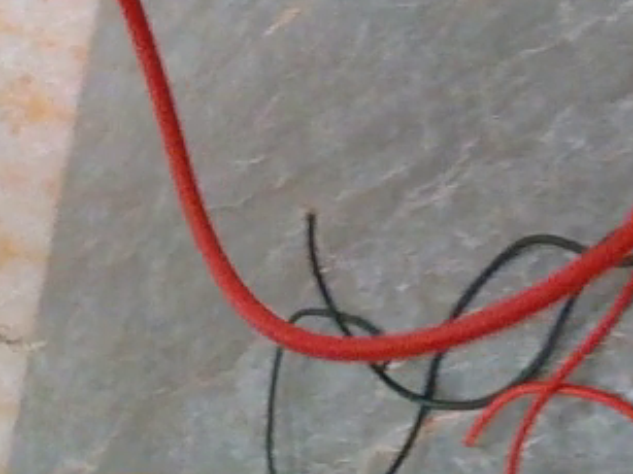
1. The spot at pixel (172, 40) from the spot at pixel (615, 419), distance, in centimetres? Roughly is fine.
47 centimetres
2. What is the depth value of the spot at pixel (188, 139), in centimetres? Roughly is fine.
54 centimetres
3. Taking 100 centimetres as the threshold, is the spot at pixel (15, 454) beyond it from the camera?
no
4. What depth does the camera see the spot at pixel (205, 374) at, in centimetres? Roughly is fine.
45 centimetres
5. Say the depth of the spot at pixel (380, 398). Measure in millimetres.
322 millimetres
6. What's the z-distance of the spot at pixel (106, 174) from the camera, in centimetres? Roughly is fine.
67 centimetres
